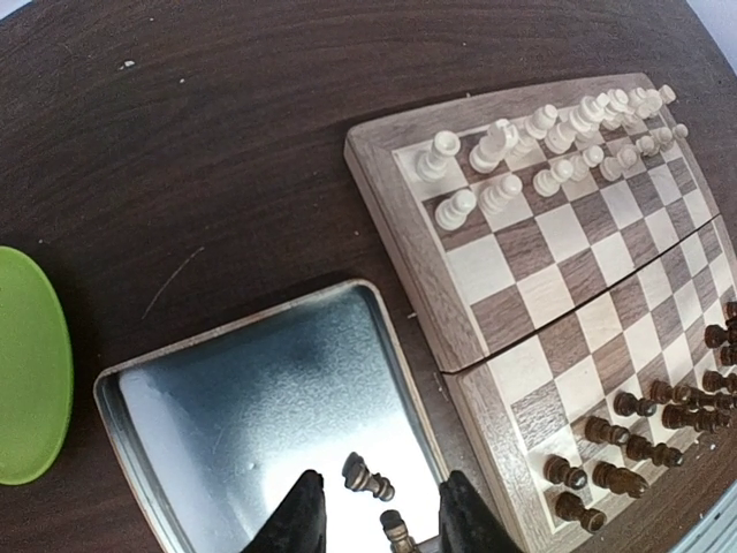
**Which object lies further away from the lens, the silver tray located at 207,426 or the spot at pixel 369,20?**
The spot at pixel 369,20.

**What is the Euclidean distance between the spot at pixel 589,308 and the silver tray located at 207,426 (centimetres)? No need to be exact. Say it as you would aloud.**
Twenty-three centimetres.

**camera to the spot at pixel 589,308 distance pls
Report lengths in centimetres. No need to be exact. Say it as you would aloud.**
Twenty-one centimetres.

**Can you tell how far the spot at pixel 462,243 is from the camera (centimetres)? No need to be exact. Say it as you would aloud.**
Twenty centimetres.

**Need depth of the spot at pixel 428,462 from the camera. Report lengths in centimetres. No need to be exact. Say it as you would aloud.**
Twenty centimetres.

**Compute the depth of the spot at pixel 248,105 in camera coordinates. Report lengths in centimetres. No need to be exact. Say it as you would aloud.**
Twenty-two centimetres.

